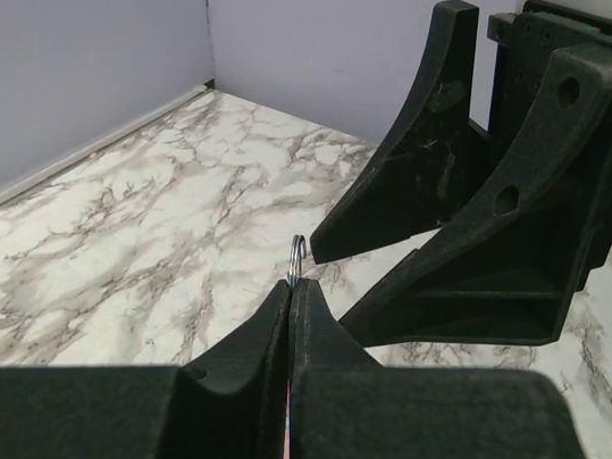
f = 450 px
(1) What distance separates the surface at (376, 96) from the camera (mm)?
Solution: 716 mm
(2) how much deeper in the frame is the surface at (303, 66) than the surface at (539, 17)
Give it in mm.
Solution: 614 mm
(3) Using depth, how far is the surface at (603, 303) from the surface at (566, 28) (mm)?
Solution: 460 mm
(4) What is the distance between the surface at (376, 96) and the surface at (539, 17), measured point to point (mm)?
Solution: 595 mm
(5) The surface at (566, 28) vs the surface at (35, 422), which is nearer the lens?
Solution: the surface at (35, 422)
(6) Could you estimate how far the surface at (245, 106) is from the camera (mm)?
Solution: 780 mm
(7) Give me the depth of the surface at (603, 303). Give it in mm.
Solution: 485 mm
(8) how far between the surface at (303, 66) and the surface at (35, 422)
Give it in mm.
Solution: 779 mm
